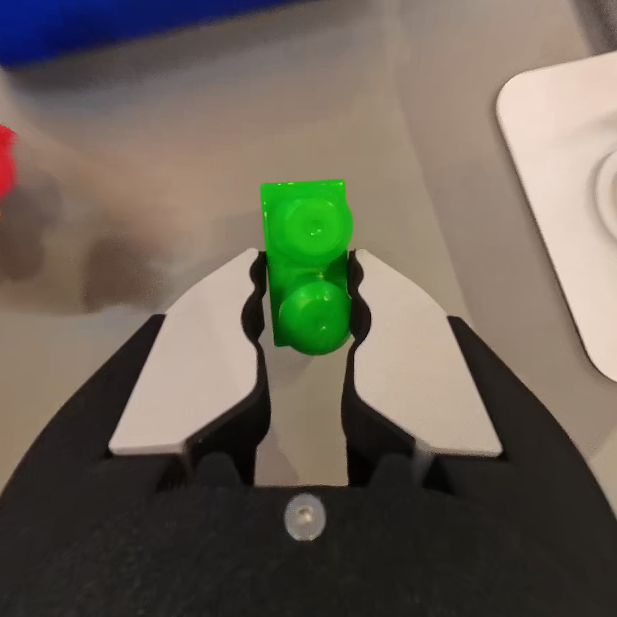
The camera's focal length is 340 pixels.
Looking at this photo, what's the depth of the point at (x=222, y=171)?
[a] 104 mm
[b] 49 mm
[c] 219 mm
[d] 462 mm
c

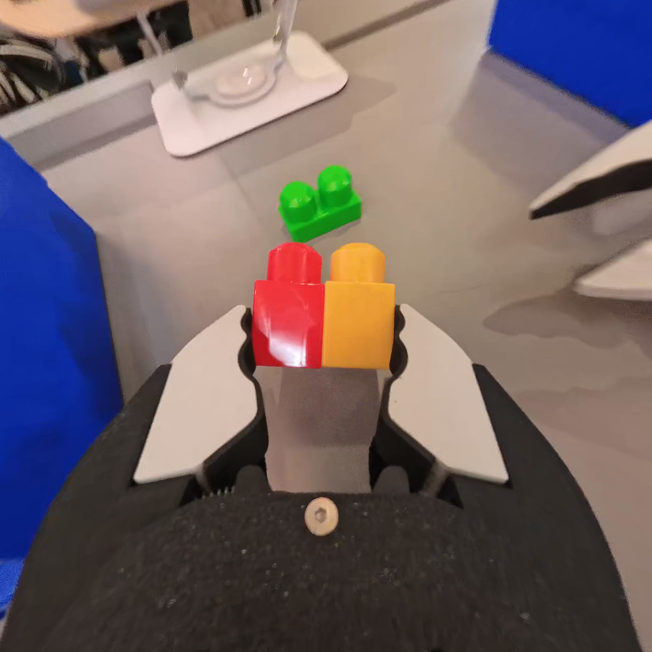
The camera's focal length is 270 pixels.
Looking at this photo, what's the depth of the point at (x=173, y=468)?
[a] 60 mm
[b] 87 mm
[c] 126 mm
a

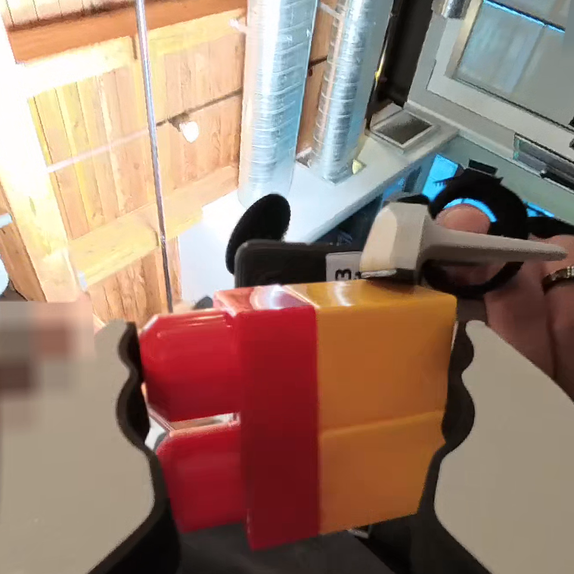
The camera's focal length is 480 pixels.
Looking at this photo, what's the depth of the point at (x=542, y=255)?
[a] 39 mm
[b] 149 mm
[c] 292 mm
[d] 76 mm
b

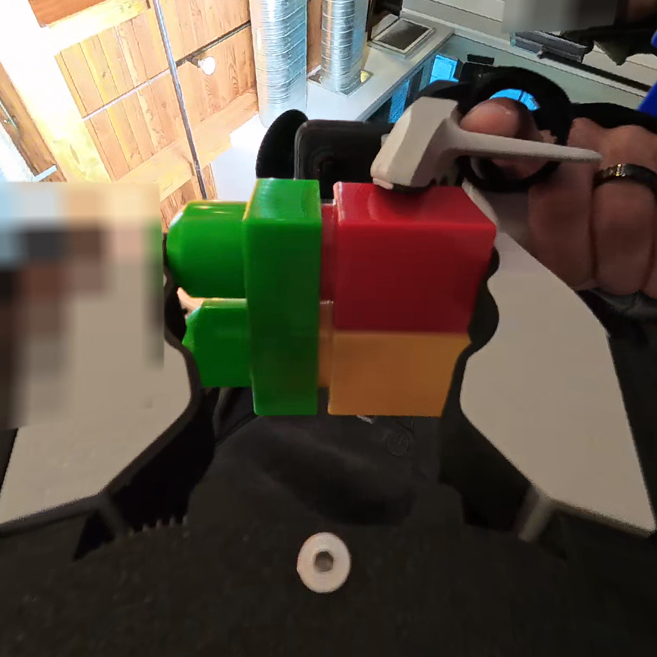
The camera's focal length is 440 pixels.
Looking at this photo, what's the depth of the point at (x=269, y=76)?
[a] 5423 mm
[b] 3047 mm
b

